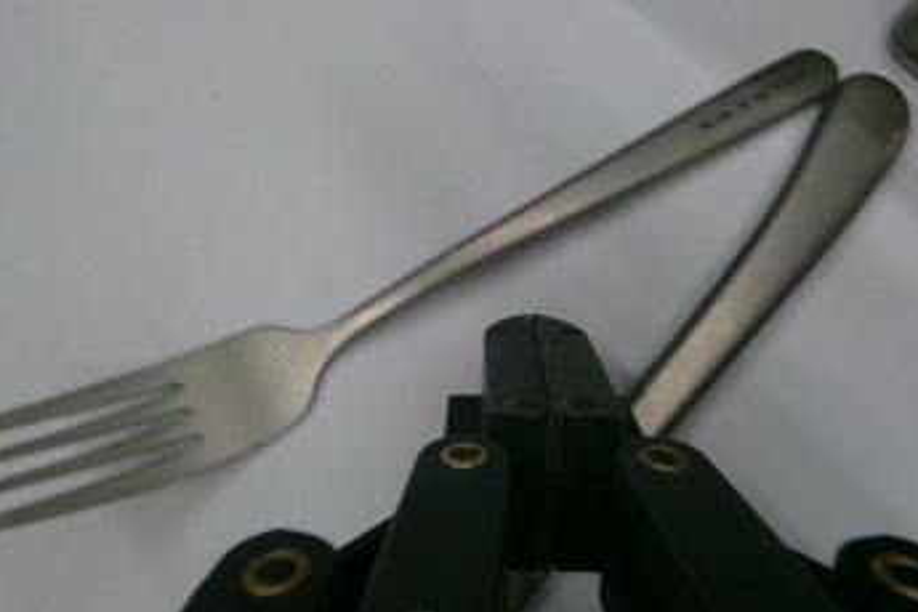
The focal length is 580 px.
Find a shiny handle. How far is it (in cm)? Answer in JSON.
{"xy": [778, 89], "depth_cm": 12.9}
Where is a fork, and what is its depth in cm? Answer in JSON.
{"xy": [219, 400], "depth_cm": 11.4}
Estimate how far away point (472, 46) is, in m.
0.14
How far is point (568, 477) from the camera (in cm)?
7.2
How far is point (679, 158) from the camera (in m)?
0.13
